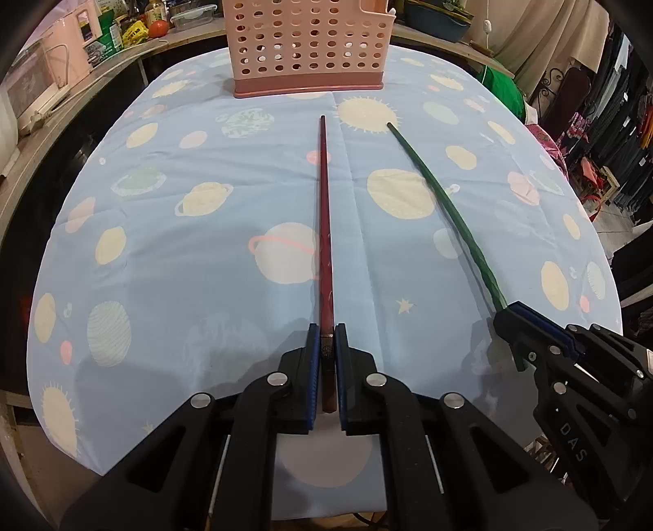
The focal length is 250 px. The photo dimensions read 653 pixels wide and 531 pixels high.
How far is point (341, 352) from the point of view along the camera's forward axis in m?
0.096

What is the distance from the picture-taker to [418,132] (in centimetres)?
21.4

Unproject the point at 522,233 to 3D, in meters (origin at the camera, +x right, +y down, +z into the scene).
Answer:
(0.170, -0.027, 0.170)

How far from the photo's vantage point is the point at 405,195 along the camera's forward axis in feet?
0.576

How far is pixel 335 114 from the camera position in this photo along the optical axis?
21.8 cm

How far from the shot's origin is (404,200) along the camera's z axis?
0.569 ft

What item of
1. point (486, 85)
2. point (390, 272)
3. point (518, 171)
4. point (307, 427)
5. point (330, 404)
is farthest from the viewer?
point (486, 85)

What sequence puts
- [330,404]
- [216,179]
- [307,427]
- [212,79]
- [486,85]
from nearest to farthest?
[307,427]
[330,404]
[216,179]
[212,79]
[486,85]

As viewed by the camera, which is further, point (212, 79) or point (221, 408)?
point (212, 79)

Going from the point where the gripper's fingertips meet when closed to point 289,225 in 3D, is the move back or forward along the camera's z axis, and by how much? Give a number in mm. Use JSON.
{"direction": "forward", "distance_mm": 27}

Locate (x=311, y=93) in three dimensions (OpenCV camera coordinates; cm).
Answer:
(-1.8, -19.6, 23.8)

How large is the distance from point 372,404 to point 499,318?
0.355 feet

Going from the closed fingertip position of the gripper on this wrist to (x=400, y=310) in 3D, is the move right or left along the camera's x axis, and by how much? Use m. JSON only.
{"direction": "right", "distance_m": 0.042}

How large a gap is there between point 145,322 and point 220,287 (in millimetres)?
57

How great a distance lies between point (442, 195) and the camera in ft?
0.577

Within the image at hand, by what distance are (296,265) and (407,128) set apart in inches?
7.15

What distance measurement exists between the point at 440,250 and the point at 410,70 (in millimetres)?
351

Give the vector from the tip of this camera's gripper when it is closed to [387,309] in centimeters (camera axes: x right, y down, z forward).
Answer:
(3.4, -1.0, 0.7)

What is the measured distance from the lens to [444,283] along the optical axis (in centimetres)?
14.6

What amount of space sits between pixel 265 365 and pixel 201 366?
0.037 m

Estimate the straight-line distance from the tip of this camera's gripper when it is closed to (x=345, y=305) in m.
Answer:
0.017

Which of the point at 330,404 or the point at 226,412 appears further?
the point at 330,404

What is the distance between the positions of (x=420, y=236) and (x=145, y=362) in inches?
7.63

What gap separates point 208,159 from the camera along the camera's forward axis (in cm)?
18.3

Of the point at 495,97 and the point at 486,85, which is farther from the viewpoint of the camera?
the point at 486,85

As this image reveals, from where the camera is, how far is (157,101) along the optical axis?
0.244 metres

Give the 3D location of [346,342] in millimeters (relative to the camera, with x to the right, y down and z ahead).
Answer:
(8, 33, 102)
